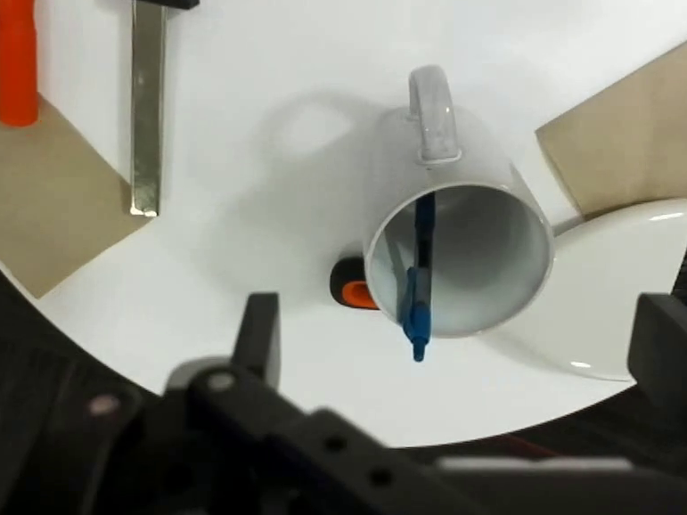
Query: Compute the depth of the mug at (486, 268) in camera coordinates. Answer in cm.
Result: 36.2 cm.
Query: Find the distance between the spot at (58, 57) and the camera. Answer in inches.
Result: 14.6 in.
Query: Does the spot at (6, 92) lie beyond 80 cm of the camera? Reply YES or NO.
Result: NO.
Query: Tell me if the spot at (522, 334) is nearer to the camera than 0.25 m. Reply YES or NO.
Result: NO.
